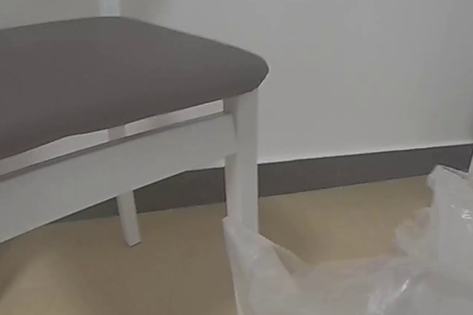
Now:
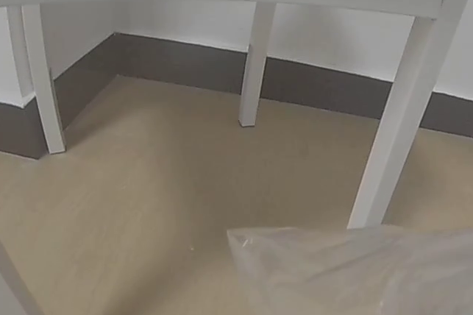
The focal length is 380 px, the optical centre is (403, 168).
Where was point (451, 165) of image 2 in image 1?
[322, 219]
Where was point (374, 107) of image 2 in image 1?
hidden
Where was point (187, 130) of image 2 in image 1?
[84, 264]
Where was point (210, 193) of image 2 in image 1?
out of view
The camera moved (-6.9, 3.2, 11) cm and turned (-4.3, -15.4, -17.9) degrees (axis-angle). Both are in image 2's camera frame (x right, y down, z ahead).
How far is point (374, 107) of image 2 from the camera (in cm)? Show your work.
Same point in image 1: hidden, so can't triangulate
Depth by eye ≈ 81.5 cm
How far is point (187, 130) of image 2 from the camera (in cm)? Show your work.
Same point in image 1: (84, 264)
Lens distortion: too large to triangulate
Depth by eye ≈ 60.9 cm
